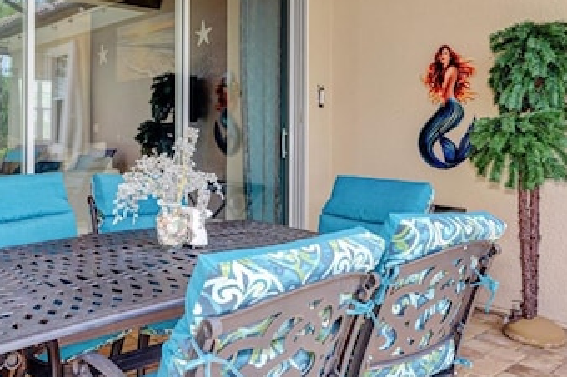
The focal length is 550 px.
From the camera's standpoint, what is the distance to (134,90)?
13.0 ft

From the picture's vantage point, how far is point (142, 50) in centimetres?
396

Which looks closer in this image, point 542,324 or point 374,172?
point 542,324

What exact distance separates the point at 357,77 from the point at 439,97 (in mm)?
797

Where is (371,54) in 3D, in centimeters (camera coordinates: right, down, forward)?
(74, -118, 483)

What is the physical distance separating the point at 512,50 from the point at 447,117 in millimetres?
791

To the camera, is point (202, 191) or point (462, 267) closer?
point (462, 267)

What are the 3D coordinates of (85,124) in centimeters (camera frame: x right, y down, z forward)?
(-136, -44, 361)

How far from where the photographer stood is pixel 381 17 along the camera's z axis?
15.6 feet

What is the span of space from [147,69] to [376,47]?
2.01 metres

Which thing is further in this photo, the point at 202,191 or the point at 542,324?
the point at 542,324

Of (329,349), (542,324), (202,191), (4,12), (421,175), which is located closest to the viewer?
(329,349)

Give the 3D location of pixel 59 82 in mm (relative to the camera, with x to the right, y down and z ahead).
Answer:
(-1470, -691, 3383)

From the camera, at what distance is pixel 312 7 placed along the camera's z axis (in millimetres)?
4916

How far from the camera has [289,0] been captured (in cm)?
489

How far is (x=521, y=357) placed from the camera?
3.50m

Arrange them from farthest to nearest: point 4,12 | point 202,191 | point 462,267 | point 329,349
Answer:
point 4,12
point 202,191
point 462,267
point 329,349

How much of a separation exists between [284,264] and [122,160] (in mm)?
2875

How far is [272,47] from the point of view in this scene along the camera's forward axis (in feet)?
15.9

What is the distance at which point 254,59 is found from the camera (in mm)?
4698

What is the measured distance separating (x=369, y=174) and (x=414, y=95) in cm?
78

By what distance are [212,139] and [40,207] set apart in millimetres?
2147

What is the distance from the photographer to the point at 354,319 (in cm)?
161
